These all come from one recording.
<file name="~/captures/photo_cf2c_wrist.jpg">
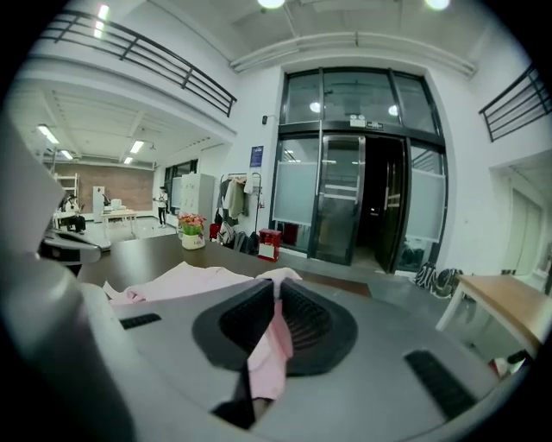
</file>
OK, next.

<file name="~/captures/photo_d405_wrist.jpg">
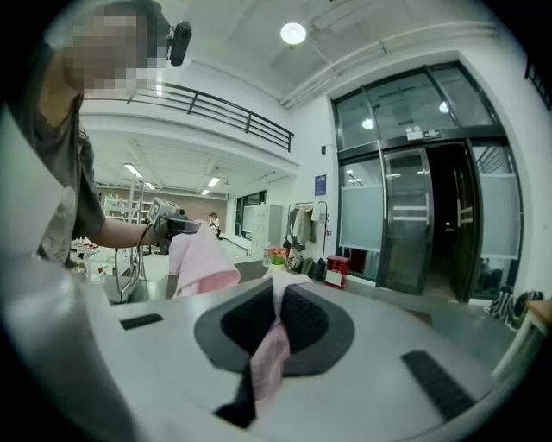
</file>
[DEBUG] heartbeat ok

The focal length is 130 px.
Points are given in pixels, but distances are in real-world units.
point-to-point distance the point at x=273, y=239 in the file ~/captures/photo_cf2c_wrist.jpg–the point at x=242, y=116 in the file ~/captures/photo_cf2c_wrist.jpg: 9.6ft
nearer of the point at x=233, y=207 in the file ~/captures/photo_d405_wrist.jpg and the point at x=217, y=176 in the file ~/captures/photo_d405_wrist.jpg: The point at x=217, y=176 in the file ~/captures/photo_d405_wrist.jpg
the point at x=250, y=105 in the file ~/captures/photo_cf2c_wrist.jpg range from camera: 8.3ft
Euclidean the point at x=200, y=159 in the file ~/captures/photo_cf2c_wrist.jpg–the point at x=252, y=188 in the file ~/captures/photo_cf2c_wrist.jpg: 7.6ft
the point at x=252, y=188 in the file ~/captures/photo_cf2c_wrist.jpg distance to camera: 7.8ft
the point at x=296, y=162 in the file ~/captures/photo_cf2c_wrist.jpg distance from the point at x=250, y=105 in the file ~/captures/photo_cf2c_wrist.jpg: 6.0ft
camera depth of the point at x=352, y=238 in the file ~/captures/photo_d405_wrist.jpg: 7.9ft
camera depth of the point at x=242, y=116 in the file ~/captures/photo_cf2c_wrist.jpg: 8.6ft
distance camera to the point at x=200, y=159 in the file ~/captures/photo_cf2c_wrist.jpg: 10.9ft
